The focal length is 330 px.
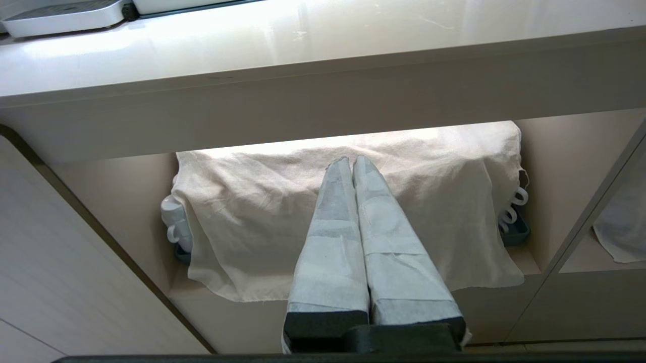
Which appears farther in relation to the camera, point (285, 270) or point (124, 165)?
point (285, 270)

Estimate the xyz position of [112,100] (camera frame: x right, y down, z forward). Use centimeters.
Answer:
(-24.7, -9.9, 37.9)

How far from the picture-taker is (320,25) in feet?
1.415

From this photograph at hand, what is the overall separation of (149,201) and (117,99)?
0.345 m

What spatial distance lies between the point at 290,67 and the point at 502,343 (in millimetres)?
977

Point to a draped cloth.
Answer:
[252,216]

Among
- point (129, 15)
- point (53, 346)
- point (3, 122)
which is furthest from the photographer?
point (53, 346)

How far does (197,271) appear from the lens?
72.3cm

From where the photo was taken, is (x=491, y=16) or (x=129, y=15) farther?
(x=129, y=15)

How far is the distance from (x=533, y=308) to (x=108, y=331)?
103.5 cm

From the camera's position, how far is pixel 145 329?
2.630 feet

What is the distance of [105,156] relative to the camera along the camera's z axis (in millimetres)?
445

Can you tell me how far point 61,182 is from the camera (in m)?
0.480

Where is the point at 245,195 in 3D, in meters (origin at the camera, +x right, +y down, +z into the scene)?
(-0.165, 0.020, 0.682)

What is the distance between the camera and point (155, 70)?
0.379 metres

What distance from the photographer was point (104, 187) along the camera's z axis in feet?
1.823

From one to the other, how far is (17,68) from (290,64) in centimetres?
38.7

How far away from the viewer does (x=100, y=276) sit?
24.80 inches
